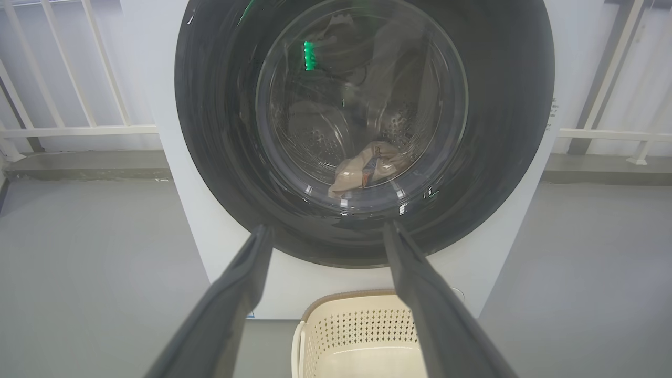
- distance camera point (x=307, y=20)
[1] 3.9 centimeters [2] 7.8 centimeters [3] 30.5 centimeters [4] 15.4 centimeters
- [3]
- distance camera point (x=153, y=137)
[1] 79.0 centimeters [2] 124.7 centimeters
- [2]
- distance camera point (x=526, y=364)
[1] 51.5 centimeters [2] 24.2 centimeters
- [1]
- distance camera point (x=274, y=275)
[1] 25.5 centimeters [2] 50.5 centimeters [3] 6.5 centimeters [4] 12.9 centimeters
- [2]
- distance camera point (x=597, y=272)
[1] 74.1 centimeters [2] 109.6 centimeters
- [1]
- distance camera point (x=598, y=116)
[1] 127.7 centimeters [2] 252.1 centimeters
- [1]
